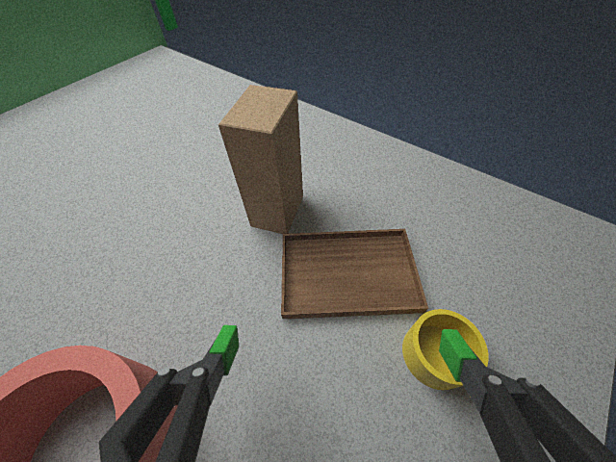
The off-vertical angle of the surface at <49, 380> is 0°.
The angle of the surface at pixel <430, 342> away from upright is 90°.
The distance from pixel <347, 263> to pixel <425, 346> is 84 millimetres.
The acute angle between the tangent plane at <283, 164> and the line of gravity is 0°.
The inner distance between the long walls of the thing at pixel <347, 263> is 69 millimetres.
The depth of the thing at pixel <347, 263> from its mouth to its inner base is 8 millimetres.
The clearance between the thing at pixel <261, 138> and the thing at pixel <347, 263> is 5 millimetres.
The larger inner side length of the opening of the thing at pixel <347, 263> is 105 millimetres.
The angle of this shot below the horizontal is 54°.
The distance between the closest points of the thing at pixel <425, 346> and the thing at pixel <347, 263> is 7 millimetres.
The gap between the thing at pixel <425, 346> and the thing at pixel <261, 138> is 128 millimetres.
